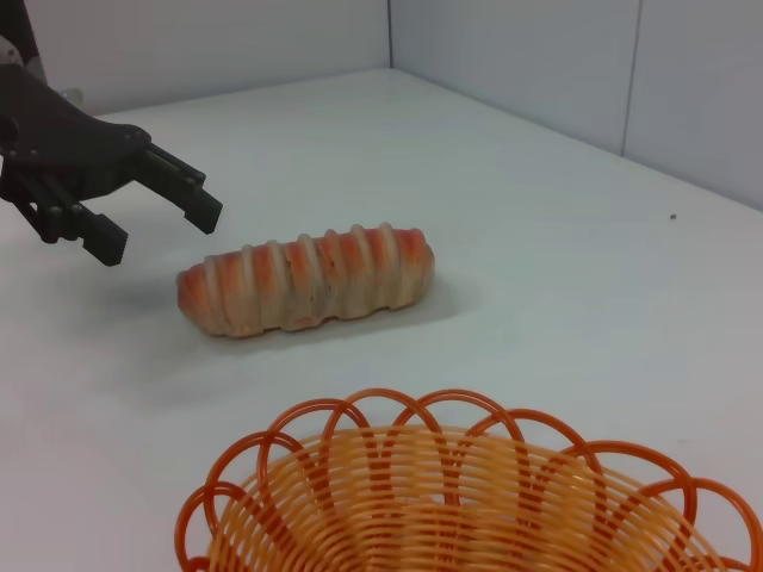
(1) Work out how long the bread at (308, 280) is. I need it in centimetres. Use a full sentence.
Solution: From one end to the other, the bread at (308, 280) is roughly 14.5cm.
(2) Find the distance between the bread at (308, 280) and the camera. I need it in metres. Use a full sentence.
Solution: Along the camera's viewing axis, the bread at (308, 280) is 0.391m out.
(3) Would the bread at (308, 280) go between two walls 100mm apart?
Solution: Yes
